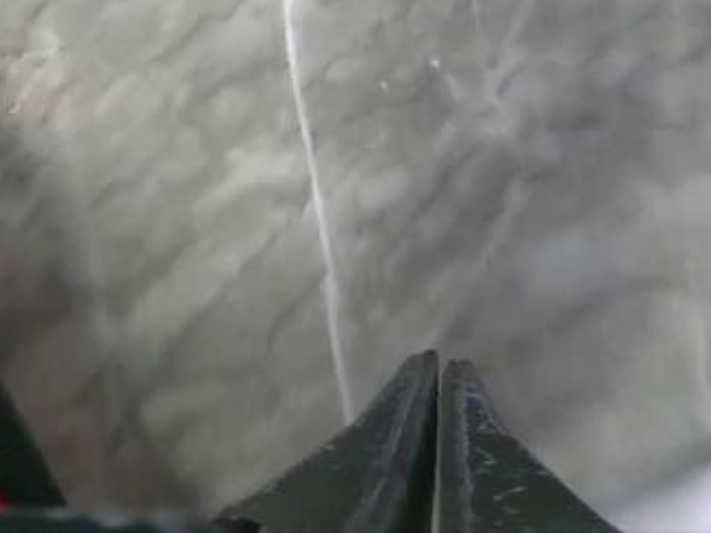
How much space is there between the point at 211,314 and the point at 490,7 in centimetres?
7.7

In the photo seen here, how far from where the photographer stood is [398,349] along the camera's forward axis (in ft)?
0.546

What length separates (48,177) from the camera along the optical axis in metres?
0.154

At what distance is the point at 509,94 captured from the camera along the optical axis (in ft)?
0.526

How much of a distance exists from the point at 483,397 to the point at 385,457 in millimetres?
27

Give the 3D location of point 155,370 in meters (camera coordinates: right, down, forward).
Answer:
(-0.036, 0.019, 0.162)

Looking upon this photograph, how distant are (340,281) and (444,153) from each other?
0.103 ft

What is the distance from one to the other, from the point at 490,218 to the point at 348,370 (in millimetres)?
40

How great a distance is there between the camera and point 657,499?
178 mm

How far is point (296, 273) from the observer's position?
0.162 meters

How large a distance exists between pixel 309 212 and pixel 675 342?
0.267 ft

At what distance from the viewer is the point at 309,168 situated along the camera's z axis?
6.24 inches

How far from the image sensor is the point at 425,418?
11.4 centimetres

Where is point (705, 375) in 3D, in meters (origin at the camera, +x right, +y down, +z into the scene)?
(0.076, 0.024, 0.176)

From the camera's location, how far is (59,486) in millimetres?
163

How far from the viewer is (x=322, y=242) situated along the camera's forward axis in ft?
0.529

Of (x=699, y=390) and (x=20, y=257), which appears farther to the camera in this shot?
(x=699, y=390)

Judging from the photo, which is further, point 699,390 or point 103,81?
point 699,390

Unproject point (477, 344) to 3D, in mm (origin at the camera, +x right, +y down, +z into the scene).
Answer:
(25, 16, 168)

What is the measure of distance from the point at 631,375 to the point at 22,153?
123 mm
